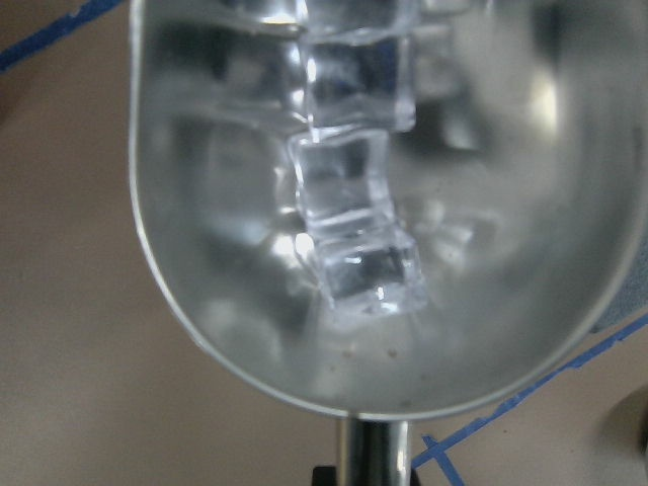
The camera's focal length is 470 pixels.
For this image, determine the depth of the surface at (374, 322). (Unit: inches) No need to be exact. 6 inches
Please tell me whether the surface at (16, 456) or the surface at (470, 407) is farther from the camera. the surface at (16, 456)
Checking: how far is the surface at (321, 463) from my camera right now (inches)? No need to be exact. 14 inches
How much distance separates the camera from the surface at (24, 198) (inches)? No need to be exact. 11 inches
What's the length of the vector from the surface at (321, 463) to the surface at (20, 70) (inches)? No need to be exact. 13 inches
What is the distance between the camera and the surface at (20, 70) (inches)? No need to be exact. 11 inches
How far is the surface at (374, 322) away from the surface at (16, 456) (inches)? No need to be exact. 12 inches
